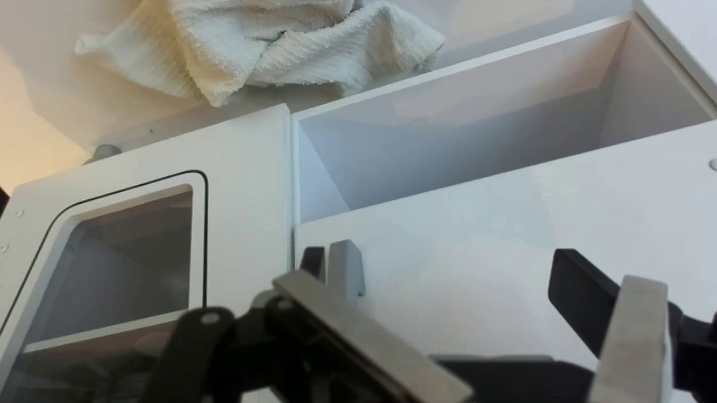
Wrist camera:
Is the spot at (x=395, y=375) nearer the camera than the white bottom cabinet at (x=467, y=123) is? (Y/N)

Y.

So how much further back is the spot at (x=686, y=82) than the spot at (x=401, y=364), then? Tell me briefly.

By about 0.163 meters.

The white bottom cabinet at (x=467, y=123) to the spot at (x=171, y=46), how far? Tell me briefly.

Estimated: 0.237 meters.

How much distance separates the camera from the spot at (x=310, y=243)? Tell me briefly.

It's roughly 0.246 meters from the lens.

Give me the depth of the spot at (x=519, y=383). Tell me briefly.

Its depth is about 0.084 meters.

